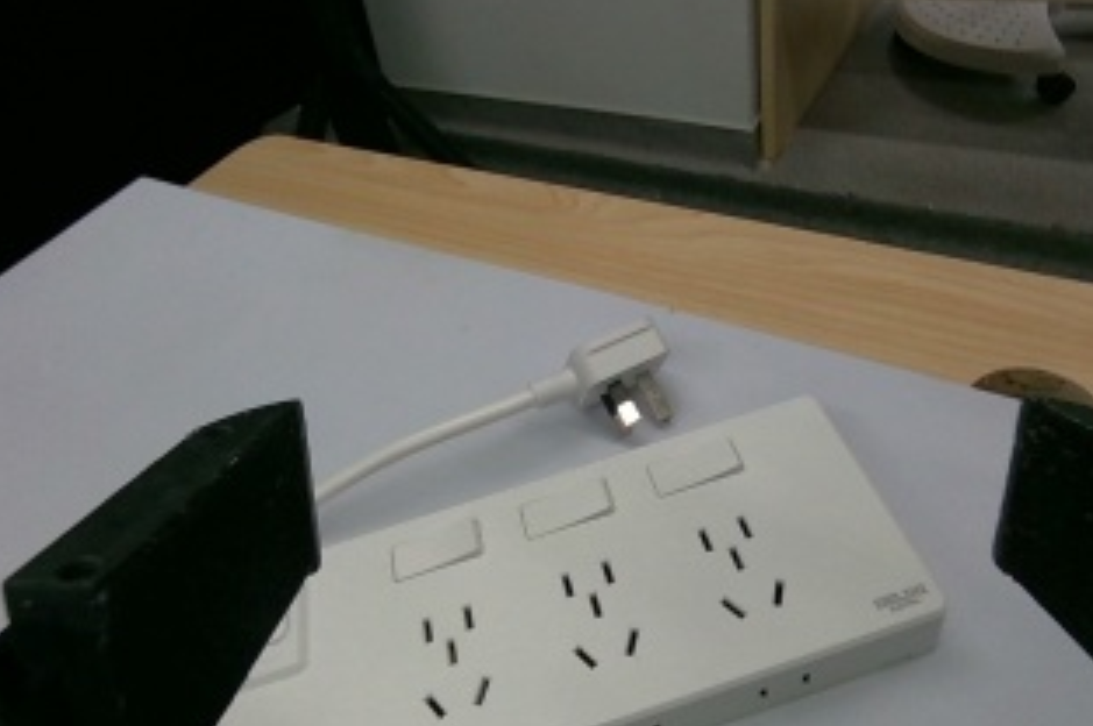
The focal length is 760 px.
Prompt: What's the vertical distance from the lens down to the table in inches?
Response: approximately 9.1 inches

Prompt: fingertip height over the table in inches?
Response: approximately 5.7 inches

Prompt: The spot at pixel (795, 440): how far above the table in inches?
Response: approximately 1.0 inches

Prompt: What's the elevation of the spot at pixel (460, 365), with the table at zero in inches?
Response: approximately 0.0 inches

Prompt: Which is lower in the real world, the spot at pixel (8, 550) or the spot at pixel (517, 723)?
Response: the spot at pixel (8, 550)

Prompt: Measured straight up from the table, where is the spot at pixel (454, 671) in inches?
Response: approximately 1.0 inches

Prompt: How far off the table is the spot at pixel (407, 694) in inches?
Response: approximately 1.0 inches

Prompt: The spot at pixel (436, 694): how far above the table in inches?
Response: approximately 1.0 inches

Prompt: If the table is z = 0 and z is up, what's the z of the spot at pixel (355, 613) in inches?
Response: approximately 1.0 inches

